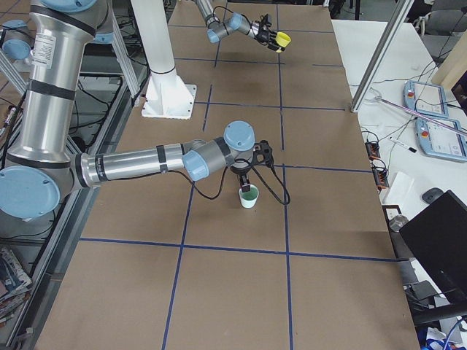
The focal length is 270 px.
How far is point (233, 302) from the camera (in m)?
0.911
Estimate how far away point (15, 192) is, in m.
0.539
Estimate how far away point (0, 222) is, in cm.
185.8
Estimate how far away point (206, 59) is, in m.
1.719
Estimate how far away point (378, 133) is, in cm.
149.9
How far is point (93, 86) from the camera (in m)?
2.676
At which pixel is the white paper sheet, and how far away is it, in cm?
(399, 192), 126.2 cm
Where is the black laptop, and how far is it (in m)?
(437, 236), 0.826 m
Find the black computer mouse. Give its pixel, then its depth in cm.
(432, 194), 124.2 cm
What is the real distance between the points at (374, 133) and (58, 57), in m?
1.488
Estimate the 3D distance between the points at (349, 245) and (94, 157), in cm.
92.8
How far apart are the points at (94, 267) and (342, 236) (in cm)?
93.4
